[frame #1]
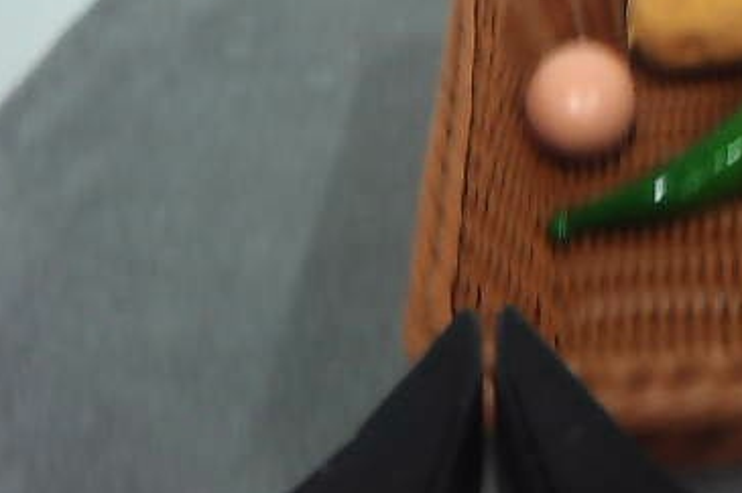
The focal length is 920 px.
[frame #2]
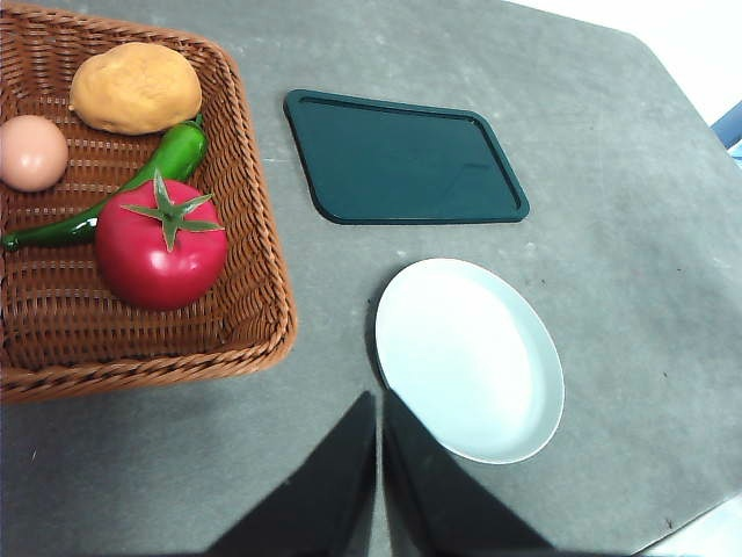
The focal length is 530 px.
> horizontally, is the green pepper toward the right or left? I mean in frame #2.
Left.
